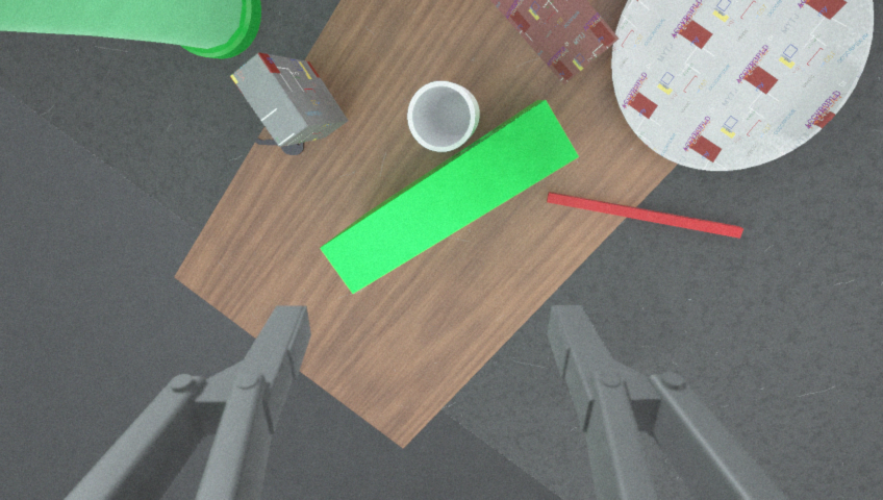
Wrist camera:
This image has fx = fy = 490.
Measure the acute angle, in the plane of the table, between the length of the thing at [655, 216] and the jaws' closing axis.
Approximately 9 deg.

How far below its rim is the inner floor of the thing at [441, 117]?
Approximately 8.6 centimeters.

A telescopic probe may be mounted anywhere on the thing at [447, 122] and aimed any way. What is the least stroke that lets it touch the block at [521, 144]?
Approximately 0.5 centimeters.

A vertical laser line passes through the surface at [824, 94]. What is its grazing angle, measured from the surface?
Approximately 67 deg.

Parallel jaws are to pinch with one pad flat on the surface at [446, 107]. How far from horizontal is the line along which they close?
Approximately 90 deg.

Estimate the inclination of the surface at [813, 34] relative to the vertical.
Approximately 90 deg.

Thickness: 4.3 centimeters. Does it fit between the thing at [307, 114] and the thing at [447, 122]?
Yes.

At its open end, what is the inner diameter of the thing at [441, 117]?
Approximately 4.4 centimeters.

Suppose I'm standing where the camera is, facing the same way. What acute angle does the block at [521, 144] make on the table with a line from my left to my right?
Approximately 34 deg.

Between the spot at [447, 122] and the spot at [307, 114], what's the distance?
Approximately 12.8 centimeters.

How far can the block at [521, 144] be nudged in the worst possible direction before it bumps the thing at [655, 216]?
Approximately 3.1 centimeters.

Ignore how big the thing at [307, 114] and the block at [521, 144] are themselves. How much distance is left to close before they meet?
Approximately 8.1 centimeters.

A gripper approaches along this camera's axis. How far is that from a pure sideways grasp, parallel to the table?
Approximately 71 deg.

